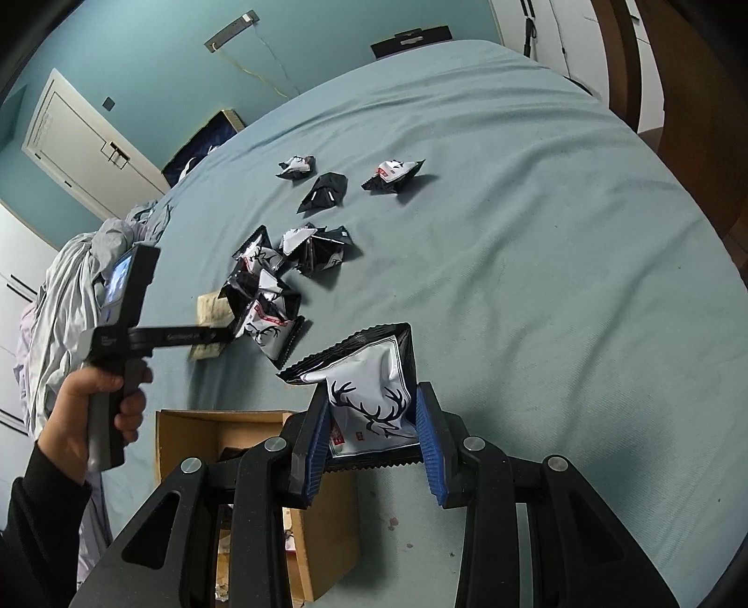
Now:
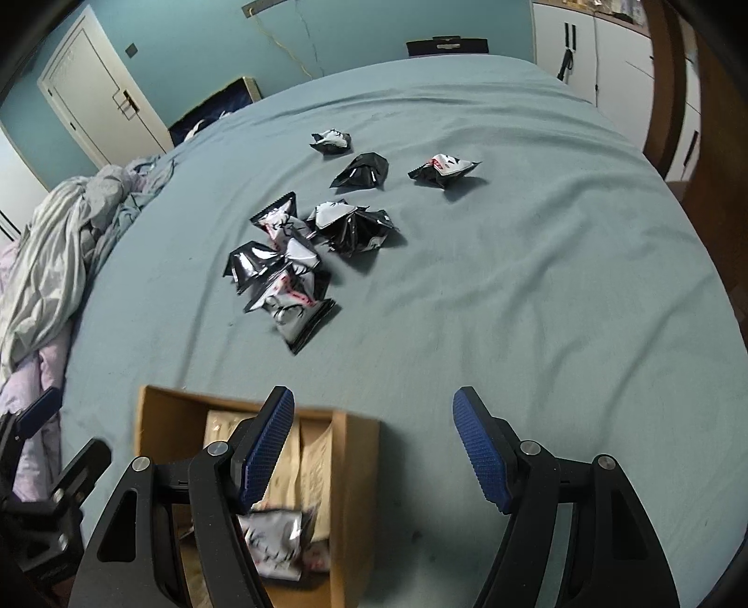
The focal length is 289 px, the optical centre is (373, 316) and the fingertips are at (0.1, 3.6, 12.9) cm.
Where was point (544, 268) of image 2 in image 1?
[494, 252]
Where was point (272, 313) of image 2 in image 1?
[253, 337]
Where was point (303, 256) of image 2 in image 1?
[271, 284]
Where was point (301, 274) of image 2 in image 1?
[272, 300]
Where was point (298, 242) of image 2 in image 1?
[267, 271]
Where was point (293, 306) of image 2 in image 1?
[267, 329]
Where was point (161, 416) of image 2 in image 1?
[175, 435]
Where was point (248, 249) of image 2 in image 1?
[235, 281]
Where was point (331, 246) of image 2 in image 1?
[298, 269]
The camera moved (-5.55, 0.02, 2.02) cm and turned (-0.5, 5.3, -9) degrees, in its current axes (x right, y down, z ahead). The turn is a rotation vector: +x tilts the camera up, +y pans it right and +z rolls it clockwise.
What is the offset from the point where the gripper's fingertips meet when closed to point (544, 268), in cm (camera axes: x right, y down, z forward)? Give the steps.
Match in image 1: (494, 252)
Lens distortion: too large to triangulate
Estimated depth ~ 20.8 cm
Right of the camera ~ 14.2 cm
Down from the camera ~ -4.0 cm
Offset = (right, down, depth) - fingertips = (14.2, -4.0, 20.8) - (0.1, 3.6, 12.9) = (14.1, -7.6, 7.9) cm
If I closed now, would that point be between the fingertips? no
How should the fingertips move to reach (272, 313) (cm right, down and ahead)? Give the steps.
Match in image 1: (253, 337)
Lens distortion: too large to triangulate
Estimated depth ~ 21.9 cm
Right of the camera ~ -8.0 cm
Down from the camera ~ -0.3 cm
Offset = (right, down, depth) - fingertips = (-8.0, -0.3, 21.9) - (0.1, 3.6, 12.9) = (-8.1, -3.9, 9.0) cm
If I closed now, would that point be between the fingertips? no
